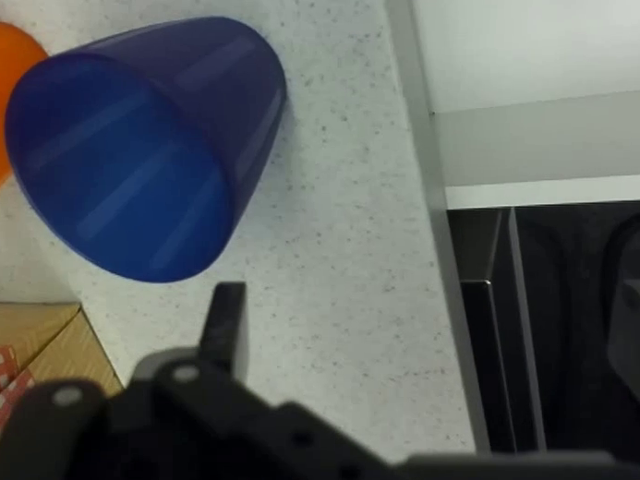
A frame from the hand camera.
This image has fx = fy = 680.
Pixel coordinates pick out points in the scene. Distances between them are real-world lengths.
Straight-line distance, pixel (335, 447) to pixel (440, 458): 1.9 cm.
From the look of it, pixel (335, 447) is 9.1 cm from the camera.
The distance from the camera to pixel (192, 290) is 33.8 cm.
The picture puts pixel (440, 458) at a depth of 10.1 cm.
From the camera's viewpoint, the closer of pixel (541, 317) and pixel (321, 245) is pixel (321, 245).
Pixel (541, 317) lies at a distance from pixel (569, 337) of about 6.5 cm.
